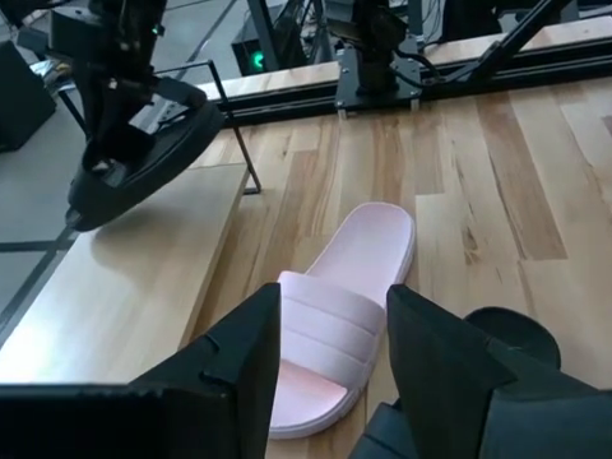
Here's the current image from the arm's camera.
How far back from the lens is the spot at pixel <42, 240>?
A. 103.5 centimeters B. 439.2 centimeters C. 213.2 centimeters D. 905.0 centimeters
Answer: C.
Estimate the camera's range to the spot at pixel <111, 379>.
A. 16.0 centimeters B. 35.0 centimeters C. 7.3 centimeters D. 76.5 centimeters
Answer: B.
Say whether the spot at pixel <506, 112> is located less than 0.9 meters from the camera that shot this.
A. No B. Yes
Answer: B.
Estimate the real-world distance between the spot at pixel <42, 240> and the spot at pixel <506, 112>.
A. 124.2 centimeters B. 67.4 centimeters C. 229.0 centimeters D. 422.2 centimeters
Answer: C.
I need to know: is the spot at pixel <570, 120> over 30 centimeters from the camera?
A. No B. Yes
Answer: B.
